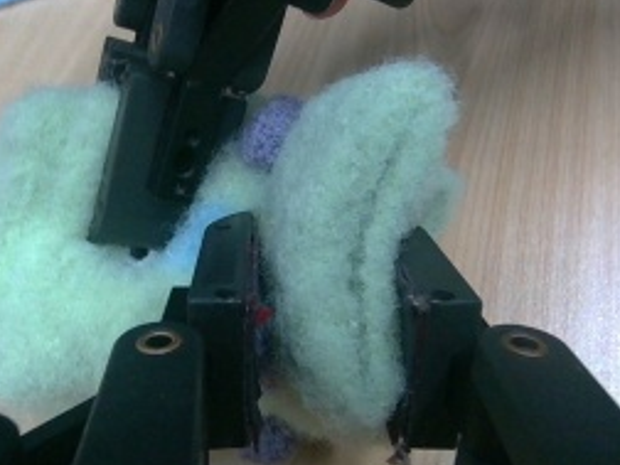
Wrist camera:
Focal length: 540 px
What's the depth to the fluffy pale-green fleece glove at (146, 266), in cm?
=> 9.6 cm.
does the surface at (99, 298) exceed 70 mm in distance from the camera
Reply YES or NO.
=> YES.
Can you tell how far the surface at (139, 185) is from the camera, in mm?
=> 106 mm.
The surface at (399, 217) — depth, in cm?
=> 8.8 cm.
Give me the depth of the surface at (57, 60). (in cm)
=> 22.9 cm.
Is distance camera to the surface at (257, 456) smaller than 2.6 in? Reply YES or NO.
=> NO.
